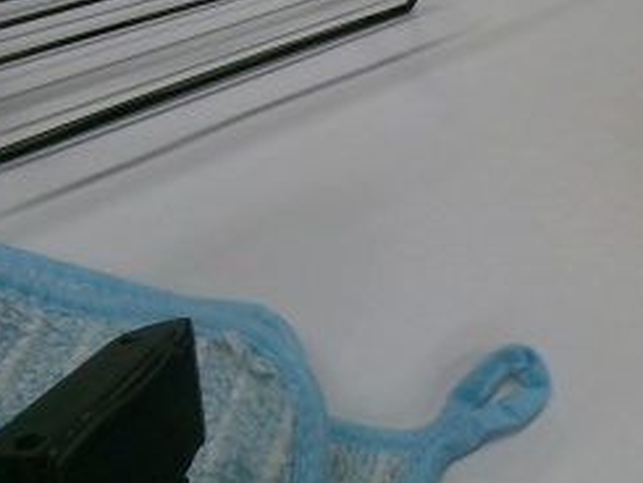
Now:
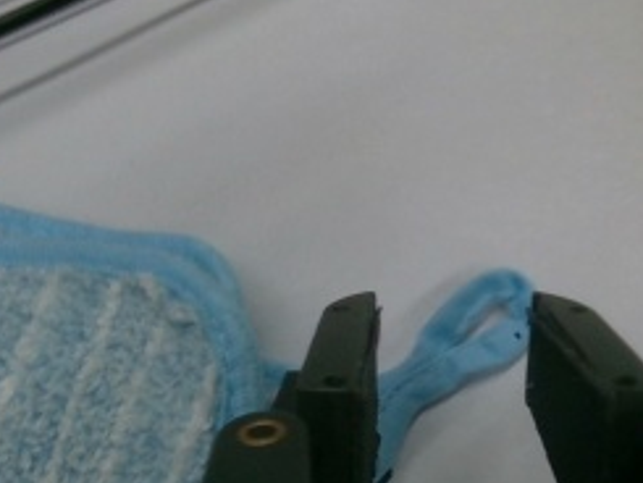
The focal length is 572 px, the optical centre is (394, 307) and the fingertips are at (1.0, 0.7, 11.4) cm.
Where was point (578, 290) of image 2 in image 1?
[579, 365]
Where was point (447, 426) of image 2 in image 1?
[472, 476]
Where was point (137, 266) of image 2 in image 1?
[221, 326]
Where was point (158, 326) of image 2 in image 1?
[241, 376]
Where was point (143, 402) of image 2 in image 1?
[230, 438]
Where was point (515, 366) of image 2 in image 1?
[529, 427]
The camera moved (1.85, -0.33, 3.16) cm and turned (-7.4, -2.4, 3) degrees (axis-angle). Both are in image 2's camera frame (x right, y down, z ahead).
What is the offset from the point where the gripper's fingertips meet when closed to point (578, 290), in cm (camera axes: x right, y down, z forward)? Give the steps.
In image 1: (579, 365)
Lens distortion: small
With the camera's turn undone = (579, 365) rotated by (7.4, 2.4, -3) degrees = (606, 281)
Disparity in x = 606 - 578 = 28 px
Pixels from centre = 606 - 394 = 212 px
Depth = (focal length * move right - pixels from centre * move ahead) / disparity = (572 * 1.85 - 212 * 3.16) / 28 = (1058.2 - 669.92) / 28 = 388.28 / 28 = 13.9 cm
Right of the camera = (x - centre x) * depth / focal length = (578 - 394) * 13.9 / 572 = 4.5 cm
Down from the camera = (y - centre y) * depth / focal length = (290 - 307) * 13.9 / 572 = -0.4 cm
Offset = (right, down, depth) - fingertips = (4.5, -0.4, 13.9) - (1.0, 0.7, 11.4) = (3.5, -1.1, 2.5) cm
Would the fingertips close on that exact spot? no
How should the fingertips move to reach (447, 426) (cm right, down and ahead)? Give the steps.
In image 1: (472, 476)
Lens distortion: small
With the camera's turn undone = (472, 476) rotated by (7.4, 2.4, -3) degrees = (501, 394)
Disparity in x = 501 - 447 = 54 px
Pixels from centre = 501 - 394 = 107 px
Depth = (focal length * move right - pixels from centre * move ahead) / disparity = (572 * 1.85 - 107 * 3.16) / 54 = (1058.2 - 338.12) / 54 = 720.08 / 54 = 13.3 cm
Right of the camera = (x - centre x) * depth / focal length = (447 - 394) * 13.3 / 572 = 1.2 cm
Down from the camera = (y - centre y) * depth / focal length = (426 - 307) * 13.3 / 572 = 2.8 cm
Offset = (right, down, depth) - fingertips = (1.2, 2.8, 13.3) - (1.0, 0.7, 11.4) = (0.2, 2.1, 1.9) cm
Would the fingertips close on that exact spot? no
